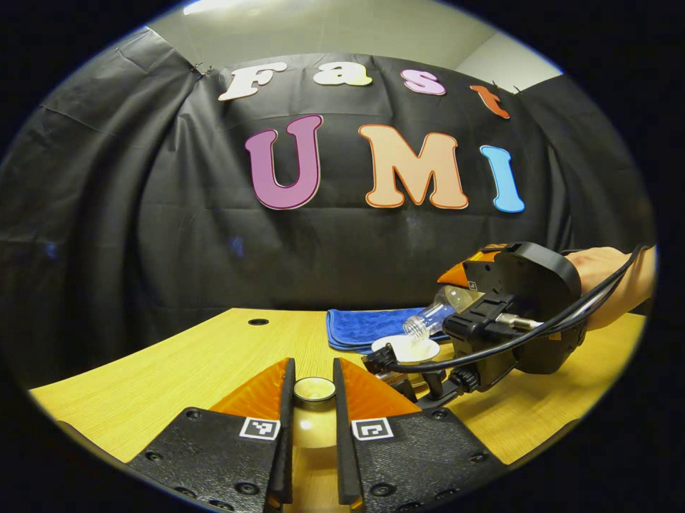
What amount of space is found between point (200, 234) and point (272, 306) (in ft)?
1.131

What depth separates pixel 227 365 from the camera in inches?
10.89

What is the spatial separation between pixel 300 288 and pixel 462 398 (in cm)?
54.2

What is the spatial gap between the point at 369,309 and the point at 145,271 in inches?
26.88

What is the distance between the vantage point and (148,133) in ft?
1.385

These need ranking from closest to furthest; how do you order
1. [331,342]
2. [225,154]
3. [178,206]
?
[331,342]
[178,206]
[225,154]

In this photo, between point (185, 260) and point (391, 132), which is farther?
point (391, 132)

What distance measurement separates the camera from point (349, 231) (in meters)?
0.649

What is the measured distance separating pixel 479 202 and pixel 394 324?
55.2 cm

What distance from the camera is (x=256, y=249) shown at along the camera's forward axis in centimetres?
64.4

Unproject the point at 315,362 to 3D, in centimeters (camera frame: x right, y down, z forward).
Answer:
(-3.9, 18.7, 31.8)

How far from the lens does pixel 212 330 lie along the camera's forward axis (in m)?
0.433

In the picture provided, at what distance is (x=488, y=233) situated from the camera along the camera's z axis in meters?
0.653

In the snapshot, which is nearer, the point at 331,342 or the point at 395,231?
the point at 331,342

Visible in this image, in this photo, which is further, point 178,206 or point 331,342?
point 178,206

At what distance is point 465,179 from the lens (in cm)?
65.3

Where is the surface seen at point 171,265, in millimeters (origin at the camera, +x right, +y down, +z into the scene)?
(-498, 27, 533)

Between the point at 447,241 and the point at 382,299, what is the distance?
0.284 meters

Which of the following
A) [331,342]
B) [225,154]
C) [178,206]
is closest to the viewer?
[331,342]

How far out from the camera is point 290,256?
25.52 inches

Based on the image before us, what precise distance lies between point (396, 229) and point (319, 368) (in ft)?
1.599

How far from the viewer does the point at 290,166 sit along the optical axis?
23.96 inches

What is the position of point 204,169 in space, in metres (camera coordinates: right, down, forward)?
(-0.445, -0.333, 0.603)
